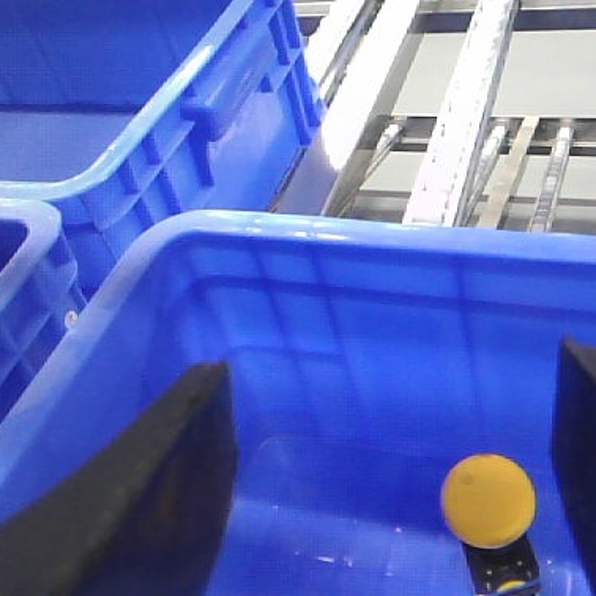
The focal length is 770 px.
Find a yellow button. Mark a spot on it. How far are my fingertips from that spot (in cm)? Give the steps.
Where the fingertips would meet: at (396, 412), depth ≈ 11.7 cm
Yellow button: at (487, 494), depth ≈ 32.4 cm
Forward = object depth - fingertip depth = 32.4 - 11.7 = 20.7 cm
Right of the fingertips ≈ 4.3 cm
Down from the fingertips ≈ 9.0 cm
Straight-line distance = sqrt(forward^2 + right^2 + down^2) = sqrt(20.7^2 + 4.3^2 + 9.0^2) = 23.0 cm
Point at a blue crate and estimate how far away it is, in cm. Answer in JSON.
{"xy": [390, 350], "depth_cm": 37.1}
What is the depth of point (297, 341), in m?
0.386
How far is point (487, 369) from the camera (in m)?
0.361
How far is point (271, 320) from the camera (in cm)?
38.0
